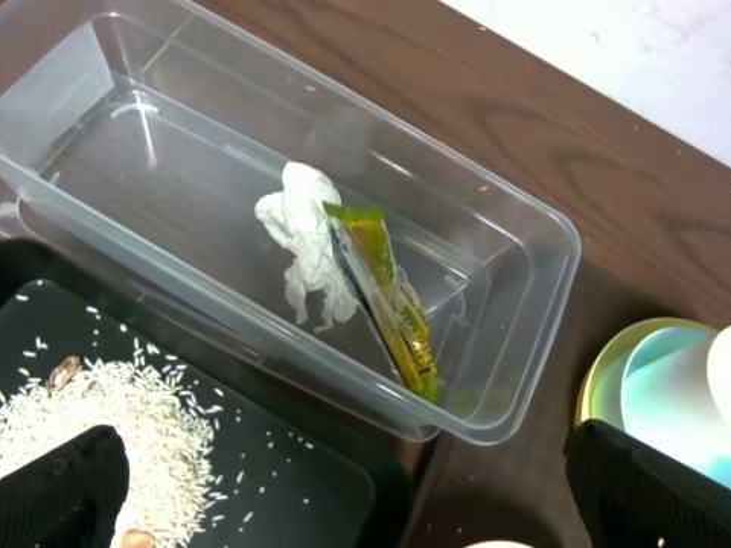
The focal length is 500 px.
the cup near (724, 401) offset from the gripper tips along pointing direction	136 mm.
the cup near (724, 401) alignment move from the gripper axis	205 mm to the right and 104 mm down.
